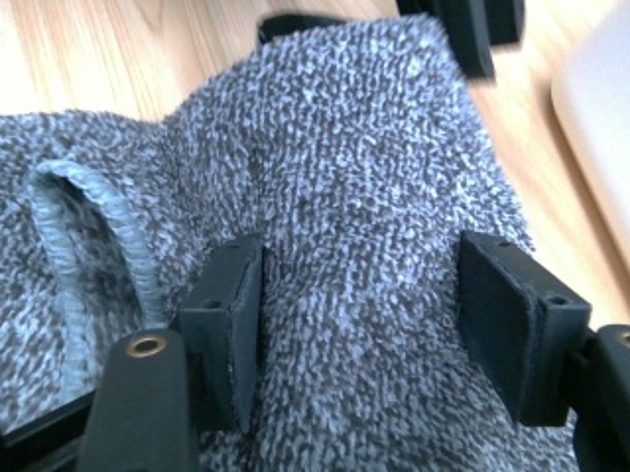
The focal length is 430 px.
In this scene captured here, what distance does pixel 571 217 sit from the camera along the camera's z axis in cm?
18.7

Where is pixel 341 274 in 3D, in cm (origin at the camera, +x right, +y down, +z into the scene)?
(0.6, 0.9, 10.0)

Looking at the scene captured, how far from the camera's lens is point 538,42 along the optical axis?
9.40 inches

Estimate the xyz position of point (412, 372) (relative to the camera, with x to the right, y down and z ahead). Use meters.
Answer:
(0.018, 0.025, 0.079)

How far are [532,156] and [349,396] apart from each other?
0.535ft

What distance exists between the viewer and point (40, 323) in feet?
0.288

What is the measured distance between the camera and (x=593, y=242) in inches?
7.29

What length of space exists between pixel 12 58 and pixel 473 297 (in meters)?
0.149

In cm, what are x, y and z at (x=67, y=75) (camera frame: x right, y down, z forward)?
(-7.8, -5.0, 13.6)

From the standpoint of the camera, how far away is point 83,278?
93 mm

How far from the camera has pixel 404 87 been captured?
0.374 ft

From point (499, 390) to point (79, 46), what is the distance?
0.157 m

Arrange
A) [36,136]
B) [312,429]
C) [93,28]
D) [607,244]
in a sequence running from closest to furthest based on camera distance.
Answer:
[312,429] → [36,136] → [93,28] → [607,244]

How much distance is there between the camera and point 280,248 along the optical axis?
9.1 cm

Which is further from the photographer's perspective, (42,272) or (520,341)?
(42,272)

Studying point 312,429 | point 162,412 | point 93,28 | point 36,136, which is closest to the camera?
point 162,412

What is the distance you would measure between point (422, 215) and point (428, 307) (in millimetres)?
28

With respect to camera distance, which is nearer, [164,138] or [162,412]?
[162,412]

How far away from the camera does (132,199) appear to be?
9.8cm

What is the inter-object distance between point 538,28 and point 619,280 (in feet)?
0.508

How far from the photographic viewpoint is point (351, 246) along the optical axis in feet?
0.337

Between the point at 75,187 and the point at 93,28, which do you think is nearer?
the point at 75,187

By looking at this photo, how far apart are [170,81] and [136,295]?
0.280ft
